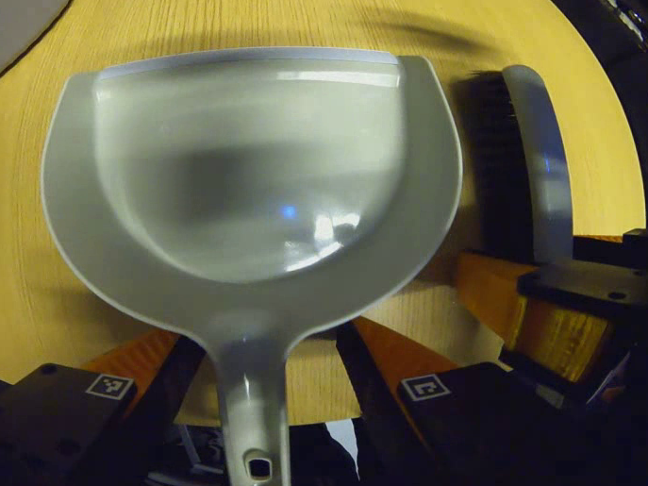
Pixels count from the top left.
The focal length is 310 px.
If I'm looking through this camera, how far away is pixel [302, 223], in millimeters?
141 mm
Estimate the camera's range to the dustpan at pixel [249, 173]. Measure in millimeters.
133 mm
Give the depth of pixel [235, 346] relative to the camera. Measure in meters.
0.104 m
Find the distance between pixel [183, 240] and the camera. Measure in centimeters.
12.9 cm
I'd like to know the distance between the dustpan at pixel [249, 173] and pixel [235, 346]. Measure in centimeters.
8.7 cm
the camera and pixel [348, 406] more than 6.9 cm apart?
Yes
